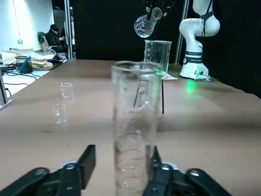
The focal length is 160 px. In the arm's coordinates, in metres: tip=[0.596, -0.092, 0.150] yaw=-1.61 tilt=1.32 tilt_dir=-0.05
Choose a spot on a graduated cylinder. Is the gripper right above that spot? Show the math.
Graduated cylinder: pixel (134, 106)
Where the gripper would land: (122, 151)
Offset right in the picture: about 0.009 m
Offset up in the picture: about -0.017 m (as if seen from straight overhead; perspective puts the point's pixel above the landing spot)
Picture right, in the arm's axes = (cos(yaw), sin(yaw)) = (cos(-1.61), sin(-1.61)) = (-0.039, -0.999)
Picture up, in the arm's axes = (-sin(yaw), cos(yaw)) = (0.999, -0.039)
Move = offset right * picture right + offset up * picture up = 0.009 * (-0.039, -0.999) + (-0.017) * (0.999, -0.039) = (-0.017, -0.008) m
New position = tip + move = (0.596, -0.092) + (-0.017, -0.008) = (0.579, -0.100) m
Length of the move = sqrt((-0.017)^2 + (-0.008)^2) = 0.019 m
Lined up (within 0.02 m)? 0.019 < 0.02, so yes
